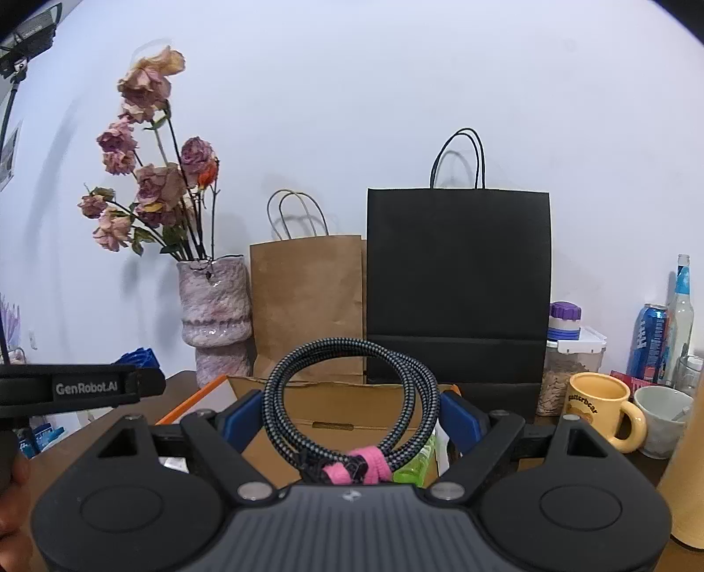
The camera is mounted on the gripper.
yellow mug (x, y):
x=601, y=409
range to pixel x=530, y=397:
40.7 cm
